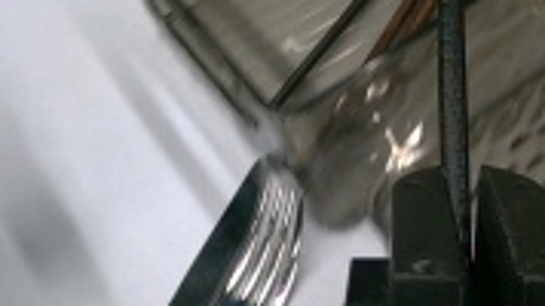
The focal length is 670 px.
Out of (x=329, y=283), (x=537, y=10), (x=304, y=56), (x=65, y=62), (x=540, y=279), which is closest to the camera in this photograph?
(x=540, y=279)

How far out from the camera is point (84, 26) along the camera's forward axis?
34.9 cm

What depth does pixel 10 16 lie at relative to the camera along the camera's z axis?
0.366 m

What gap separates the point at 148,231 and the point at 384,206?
93 mm

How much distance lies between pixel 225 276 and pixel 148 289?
0.030 m

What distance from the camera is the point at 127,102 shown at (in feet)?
1.025

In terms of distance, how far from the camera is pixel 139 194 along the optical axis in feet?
0.926

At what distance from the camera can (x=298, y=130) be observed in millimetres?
191

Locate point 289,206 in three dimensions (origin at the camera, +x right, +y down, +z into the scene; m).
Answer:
(0.007, 0.020, 0.256)

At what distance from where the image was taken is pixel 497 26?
0.681 feet

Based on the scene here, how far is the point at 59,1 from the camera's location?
0.365 metres

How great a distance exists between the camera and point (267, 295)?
0.238 metres

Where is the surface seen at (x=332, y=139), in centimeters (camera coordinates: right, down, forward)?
(1.8, -0.4, 20.0)

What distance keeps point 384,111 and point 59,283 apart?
0.144 meters

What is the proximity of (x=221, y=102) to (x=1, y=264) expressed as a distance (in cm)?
10.7

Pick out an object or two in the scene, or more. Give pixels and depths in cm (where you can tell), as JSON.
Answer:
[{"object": "steel fork", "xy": [252, 276], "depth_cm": 24.3}, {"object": "thin black chopstick", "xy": [448, 1]}, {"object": "white desk", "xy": [22, 203], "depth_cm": 29.6}]

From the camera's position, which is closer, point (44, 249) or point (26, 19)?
point (44, 249)

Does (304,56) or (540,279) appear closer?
(540,279)
